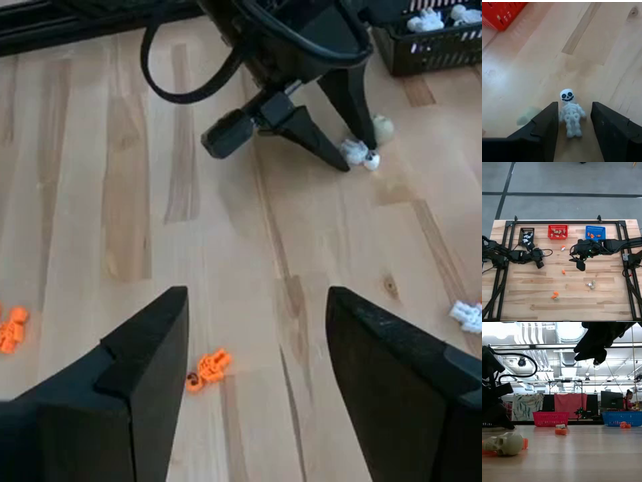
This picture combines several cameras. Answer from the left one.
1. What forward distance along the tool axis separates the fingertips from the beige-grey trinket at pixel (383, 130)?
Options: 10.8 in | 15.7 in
10.8 in
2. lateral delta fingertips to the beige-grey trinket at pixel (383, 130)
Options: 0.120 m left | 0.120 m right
0.120 m right
